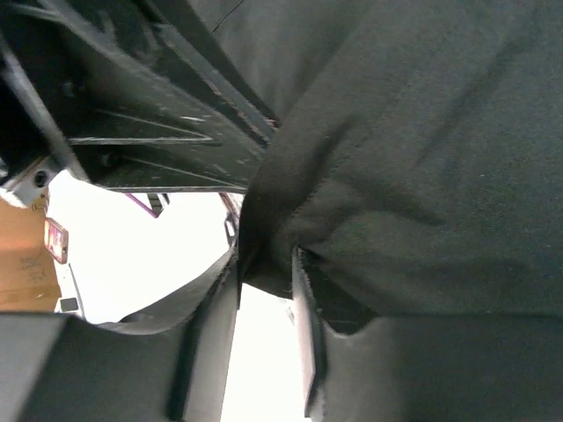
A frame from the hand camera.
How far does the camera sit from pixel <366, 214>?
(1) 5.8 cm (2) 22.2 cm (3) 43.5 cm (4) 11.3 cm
(2)
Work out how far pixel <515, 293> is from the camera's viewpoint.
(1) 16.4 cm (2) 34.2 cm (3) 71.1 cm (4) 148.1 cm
(1)
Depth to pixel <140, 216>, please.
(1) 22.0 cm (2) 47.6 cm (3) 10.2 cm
(2)
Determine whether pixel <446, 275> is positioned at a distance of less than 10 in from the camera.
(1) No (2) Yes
(2)
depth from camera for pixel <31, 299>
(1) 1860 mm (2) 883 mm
(2)
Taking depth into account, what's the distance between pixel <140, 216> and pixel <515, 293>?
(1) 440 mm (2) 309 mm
(1)
